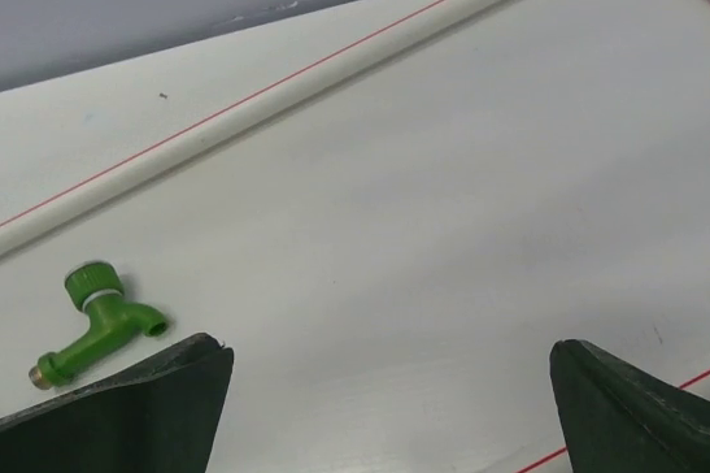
If the arm adds an item to the left end of the row formed by the white pipe located at (358, 51) and the green tap located at (121, 317), which one does it go next to, the white pipe located at (358, 51) or the green tap located at (121, 317)?
the green tap
With a gradient filter shading the lower part of the frame, which of the white pipe located at (358, 51) or the green tap located at (121, 317) receives heavier shading?
the green tap
If the image were displayed upside down on a monitor, which of the green tap located at (121, 317) or the white pipe located at (358, 51) would a viewer see further up the screen?
the green tap
Trading the positions of the white pipe located at (358, 51) and the green tap located at (121, 317), which of them, the green tap located at (121, 317) or the white pipe located at (358, 51), moves to the left?
the white pipe
